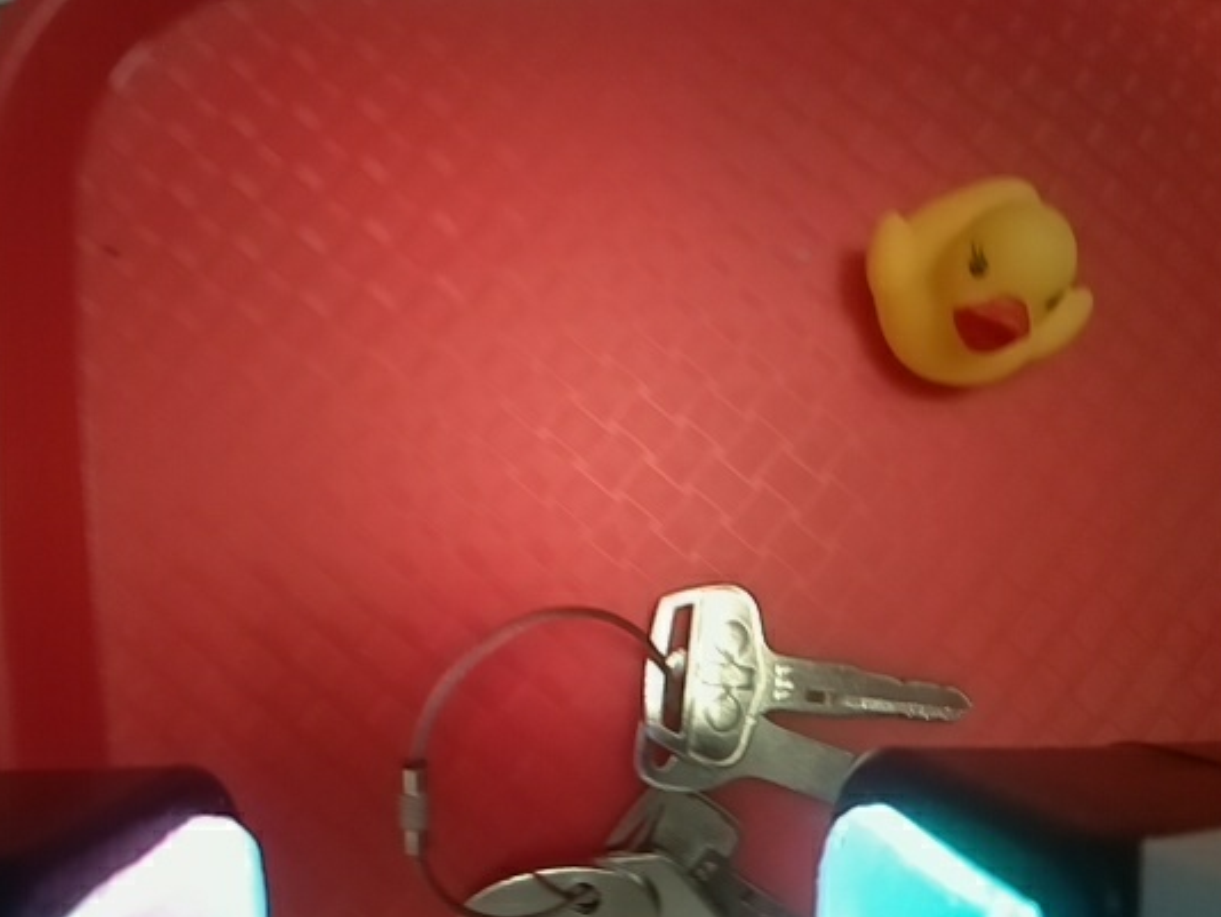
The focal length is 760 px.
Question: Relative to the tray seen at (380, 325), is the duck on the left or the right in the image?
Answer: right

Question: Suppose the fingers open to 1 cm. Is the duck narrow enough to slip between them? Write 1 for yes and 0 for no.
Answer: 0

